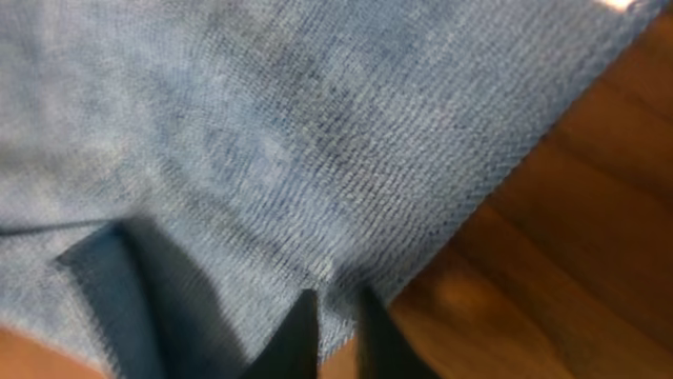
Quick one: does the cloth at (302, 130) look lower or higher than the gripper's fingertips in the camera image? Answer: higher
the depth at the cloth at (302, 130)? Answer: ~9.6 centimeters
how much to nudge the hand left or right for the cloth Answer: 0.9 centimeters left
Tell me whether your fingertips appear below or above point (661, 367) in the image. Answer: above
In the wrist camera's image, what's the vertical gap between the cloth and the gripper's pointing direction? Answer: 4.6 centimeters up
